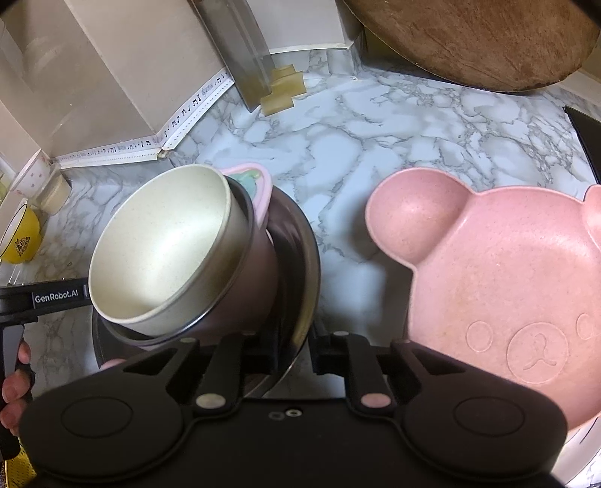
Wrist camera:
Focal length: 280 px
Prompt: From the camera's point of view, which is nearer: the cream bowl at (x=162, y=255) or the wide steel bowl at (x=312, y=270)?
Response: the wide steel bowl

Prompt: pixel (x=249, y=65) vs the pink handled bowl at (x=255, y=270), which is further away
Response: pixel (x=249, y=65)

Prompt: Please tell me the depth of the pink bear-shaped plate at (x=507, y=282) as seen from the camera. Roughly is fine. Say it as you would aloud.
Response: one hundred forty-six millimetres

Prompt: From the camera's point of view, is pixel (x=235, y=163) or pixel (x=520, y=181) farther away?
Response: pixel (x=235, y=163)

